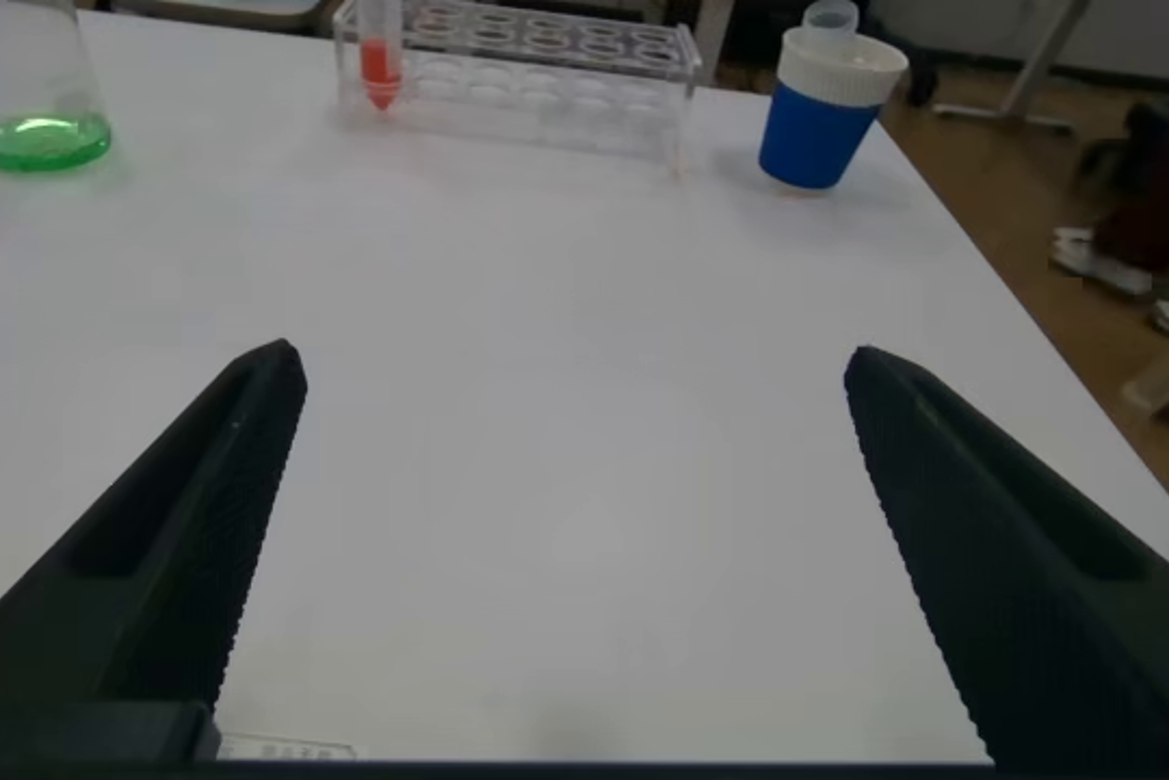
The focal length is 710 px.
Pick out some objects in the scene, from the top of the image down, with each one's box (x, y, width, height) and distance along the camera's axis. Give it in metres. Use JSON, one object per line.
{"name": "clear plastic tube rack", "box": [333, 0, 368, 165], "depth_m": 0.492}
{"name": "blue and white cup", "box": [760, 28, 147, 163], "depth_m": 0.438}

